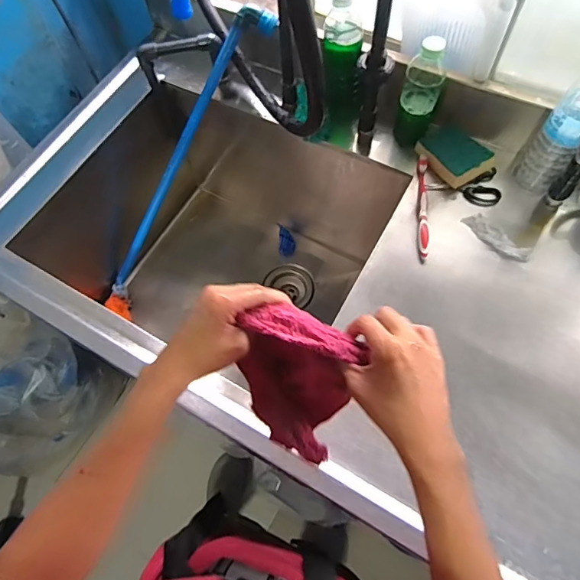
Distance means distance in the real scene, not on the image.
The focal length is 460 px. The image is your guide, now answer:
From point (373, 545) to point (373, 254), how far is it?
858mm

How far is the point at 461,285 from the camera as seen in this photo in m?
0.67

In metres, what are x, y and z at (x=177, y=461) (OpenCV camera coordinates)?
(-0.378, 0.566, 1.584)

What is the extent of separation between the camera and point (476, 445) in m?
0.59

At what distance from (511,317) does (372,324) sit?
31.9cm

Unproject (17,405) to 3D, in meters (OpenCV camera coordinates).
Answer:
(-0.536, 0.225, 0.910)

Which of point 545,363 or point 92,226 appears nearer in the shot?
point 545,363

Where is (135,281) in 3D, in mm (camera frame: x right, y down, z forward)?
(-364, -24, 1079)

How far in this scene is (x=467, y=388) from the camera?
623 mm

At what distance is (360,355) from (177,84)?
0.68 m

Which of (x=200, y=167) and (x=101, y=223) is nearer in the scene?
(x=101, y=223)

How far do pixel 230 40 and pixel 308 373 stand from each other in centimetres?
58.8

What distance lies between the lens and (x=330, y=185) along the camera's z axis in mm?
1085

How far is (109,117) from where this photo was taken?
805 mm

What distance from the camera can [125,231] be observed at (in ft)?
3.20

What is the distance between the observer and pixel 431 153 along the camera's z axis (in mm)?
727

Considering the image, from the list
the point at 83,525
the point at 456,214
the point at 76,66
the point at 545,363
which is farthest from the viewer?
the point at 76,66

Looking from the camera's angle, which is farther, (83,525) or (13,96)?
(13,96)

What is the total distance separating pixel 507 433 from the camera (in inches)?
23.35

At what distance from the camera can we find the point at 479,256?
69.0 cm

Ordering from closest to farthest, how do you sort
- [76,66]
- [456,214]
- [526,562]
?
[526,562]
[456,214]
[76,66]

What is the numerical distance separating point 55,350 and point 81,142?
40.8cm

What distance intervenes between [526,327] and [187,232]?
0.81 meters
